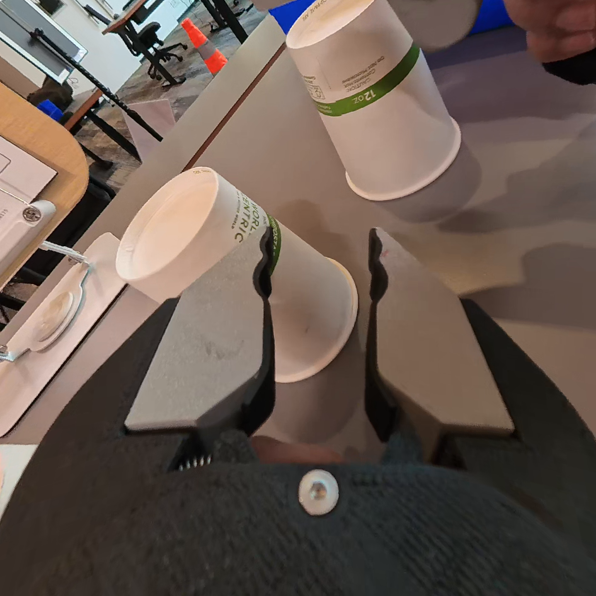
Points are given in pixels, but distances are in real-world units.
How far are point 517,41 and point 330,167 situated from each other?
0.563 ft

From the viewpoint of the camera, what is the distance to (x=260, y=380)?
0.074m

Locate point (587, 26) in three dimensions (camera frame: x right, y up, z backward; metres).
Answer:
(0.109, 0.102, -0.106)

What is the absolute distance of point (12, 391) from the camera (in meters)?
0.408

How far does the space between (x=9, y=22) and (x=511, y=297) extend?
199.7 centimetres

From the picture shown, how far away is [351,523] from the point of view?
50 mm

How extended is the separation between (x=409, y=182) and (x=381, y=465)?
201 millimetres

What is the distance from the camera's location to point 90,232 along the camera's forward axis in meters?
0.541

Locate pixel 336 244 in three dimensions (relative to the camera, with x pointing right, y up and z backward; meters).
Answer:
(0.029, 0.040, -0.237)

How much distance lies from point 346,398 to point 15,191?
12.25 inches

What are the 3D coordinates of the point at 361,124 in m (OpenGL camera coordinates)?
(0.038, 0.104, -0.185)

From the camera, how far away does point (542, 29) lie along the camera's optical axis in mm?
117

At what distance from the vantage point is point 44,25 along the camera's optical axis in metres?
1.369

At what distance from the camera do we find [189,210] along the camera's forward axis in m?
0.145

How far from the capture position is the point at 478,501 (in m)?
0.051

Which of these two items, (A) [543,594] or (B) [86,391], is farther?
(B) [86,391]

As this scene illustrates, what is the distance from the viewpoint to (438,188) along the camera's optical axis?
0.208m

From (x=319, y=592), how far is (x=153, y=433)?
0.125 ft

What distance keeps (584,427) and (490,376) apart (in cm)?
1.7
